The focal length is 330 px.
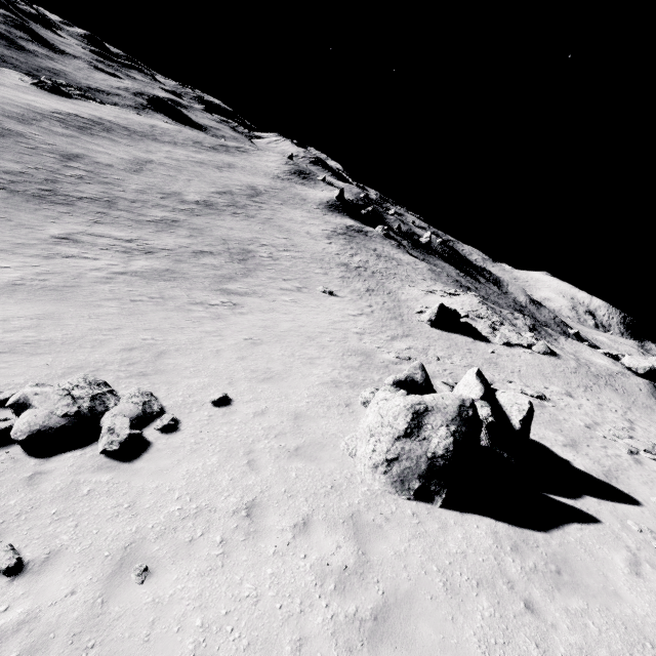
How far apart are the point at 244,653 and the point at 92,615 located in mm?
2140

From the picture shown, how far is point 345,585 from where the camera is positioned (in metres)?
5.56

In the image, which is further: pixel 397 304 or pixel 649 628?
pixel 397 304

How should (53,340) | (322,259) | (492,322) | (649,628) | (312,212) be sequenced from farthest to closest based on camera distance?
(312,212) > (322,259) > (492,322) > (53,340) > (649,628)

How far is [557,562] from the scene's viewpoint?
7027 mm

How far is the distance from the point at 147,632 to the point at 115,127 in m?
91.0

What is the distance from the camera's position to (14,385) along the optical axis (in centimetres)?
885

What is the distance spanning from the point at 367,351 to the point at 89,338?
524 inches

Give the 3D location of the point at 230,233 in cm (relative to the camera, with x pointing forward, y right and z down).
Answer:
(3953, -1180, -1143)

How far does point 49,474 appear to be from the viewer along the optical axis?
6555 mm

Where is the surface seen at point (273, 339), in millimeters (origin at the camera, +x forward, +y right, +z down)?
(16953, -2834, 609)

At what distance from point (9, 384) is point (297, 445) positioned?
312 inches

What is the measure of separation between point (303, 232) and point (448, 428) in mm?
46743

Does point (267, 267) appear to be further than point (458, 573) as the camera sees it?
Yes

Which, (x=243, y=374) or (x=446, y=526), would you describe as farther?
(x=243, y=374)

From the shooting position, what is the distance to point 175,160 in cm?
6562

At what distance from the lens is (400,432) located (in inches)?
332

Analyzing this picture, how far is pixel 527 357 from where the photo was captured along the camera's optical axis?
27.0 metres

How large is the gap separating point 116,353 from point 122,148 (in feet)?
206

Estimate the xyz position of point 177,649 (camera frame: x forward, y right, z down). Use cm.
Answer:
(430, -197, 422)

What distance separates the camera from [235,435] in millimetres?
8953

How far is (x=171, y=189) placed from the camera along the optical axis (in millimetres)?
46062

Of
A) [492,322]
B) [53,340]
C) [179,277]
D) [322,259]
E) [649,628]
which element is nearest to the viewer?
[649,628]
